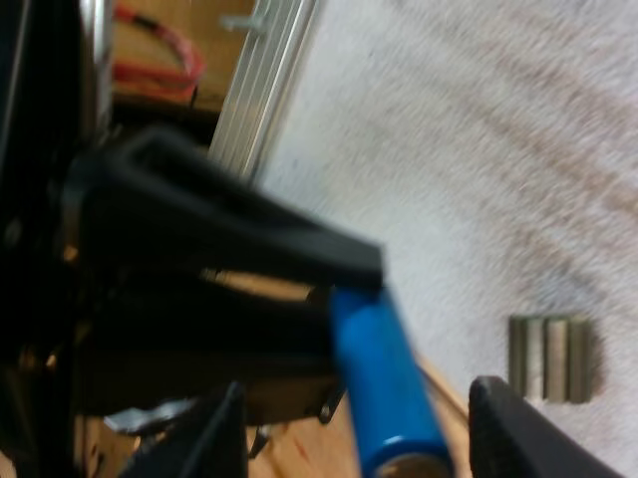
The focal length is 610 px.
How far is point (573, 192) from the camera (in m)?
0.322
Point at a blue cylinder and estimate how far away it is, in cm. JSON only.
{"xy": [395, 423], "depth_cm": 11.0}
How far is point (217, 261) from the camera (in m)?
0.141
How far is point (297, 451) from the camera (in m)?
0.510
